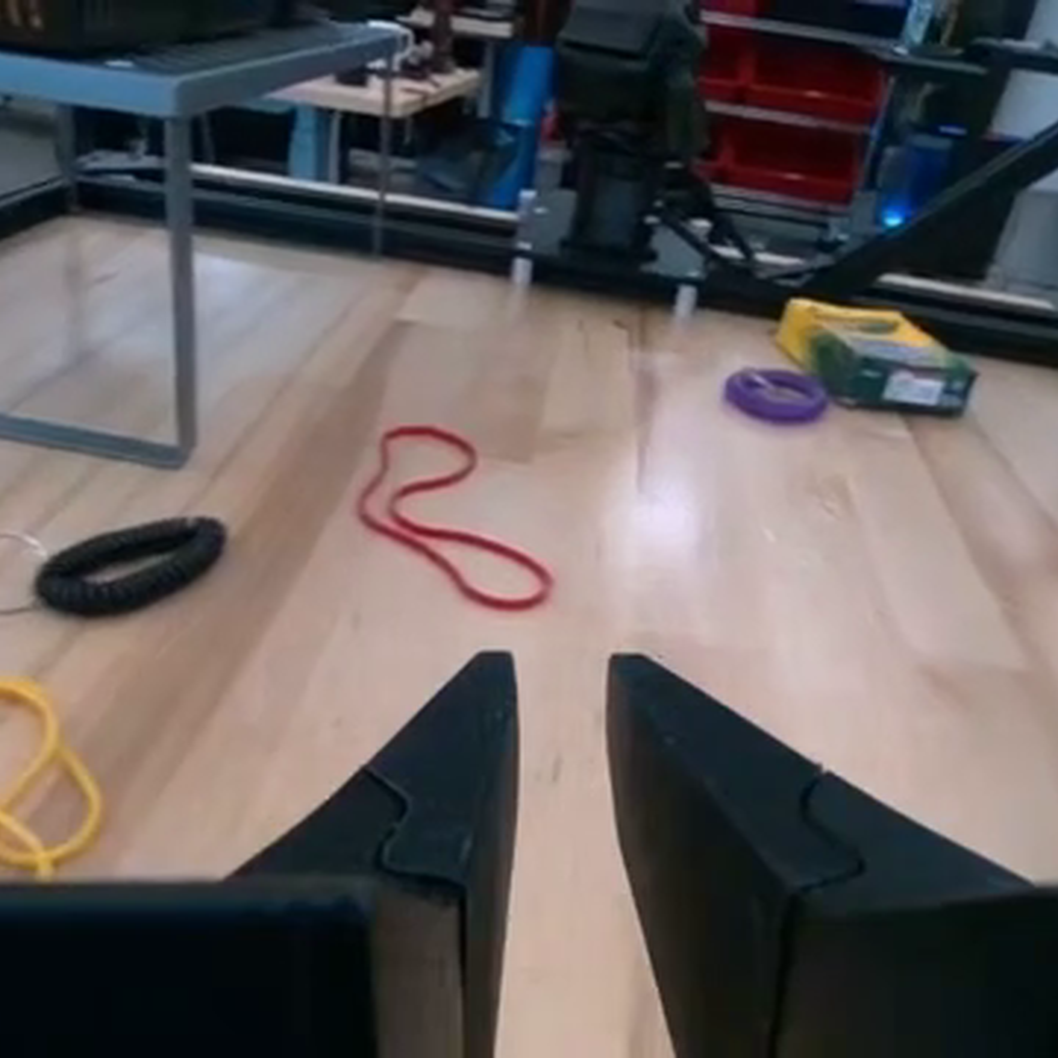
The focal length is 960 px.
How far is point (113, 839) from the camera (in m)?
0.214
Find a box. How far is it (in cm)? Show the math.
Location: (886, 368)
Edges: (781, 347), (973, 371)
Size in pixels = √((973 - 781)² + (371 - 347)²) = 193 px
Real size ≈ 10.4 cm
Depth = focal length × real size / size in pixels = 960 × 10.4 / 193 = 51.7 cm
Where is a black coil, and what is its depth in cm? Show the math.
Location: (180, 542)
Edges: (36, 593), (225, 546)
Size in pixels = √((225 - 36)² + (593 - 546)²) = 195 px
Real size ≈ 5.7 cm
Depth = focal length × real size / size in pixels = 960 × 5.7 / 195 = 28.1 cm
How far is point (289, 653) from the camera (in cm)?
27.7
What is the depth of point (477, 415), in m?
0.435
